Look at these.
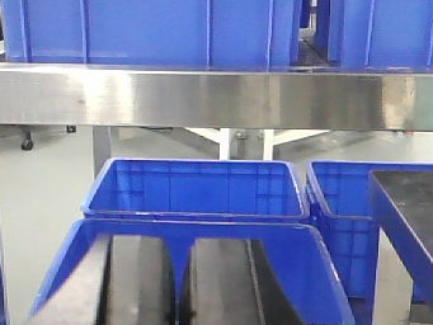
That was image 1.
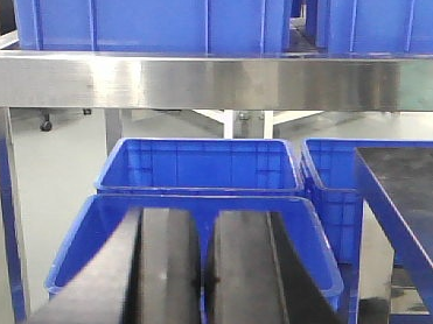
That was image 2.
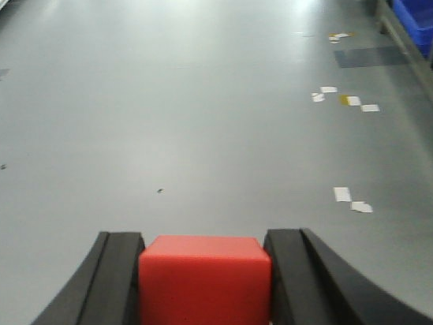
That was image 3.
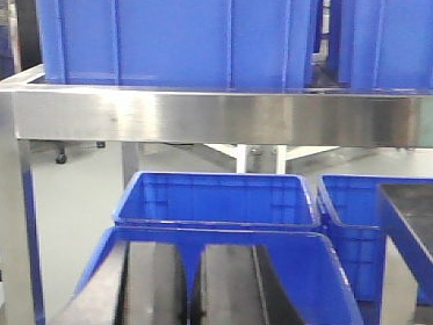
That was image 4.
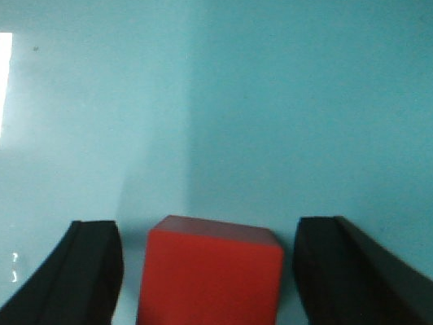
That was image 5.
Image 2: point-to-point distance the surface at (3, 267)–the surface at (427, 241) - 48.9 centimetres.
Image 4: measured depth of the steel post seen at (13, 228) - 68.3 centimetres.
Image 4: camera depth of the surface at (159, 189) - 145.0 centimetres.
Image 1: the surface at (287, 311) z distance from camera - 9.5 centimetres.
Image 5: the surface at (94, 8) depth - 14.3 centimetres.
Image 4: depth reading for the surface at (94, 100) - 64.2 centimetres.
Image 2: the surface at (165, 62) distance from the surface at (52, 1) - 15.8 centimetres.
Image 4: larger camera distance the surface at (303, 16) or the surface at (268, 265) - The surface at (303, 16).
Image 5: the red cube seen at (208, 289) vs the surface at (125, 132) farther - The surface at (125, 132).
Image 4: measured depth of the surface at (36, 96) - 64.3 centimetres.
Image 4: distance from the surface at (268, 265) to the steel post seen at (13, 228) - 63.2 centimetres.
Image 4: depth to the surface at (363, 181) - 134.5 centimetres.
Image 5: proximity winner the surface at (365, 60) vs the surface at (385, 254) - The surface at (385, 254).
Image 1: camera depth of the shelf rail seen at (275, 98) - 64.2 centimetres.
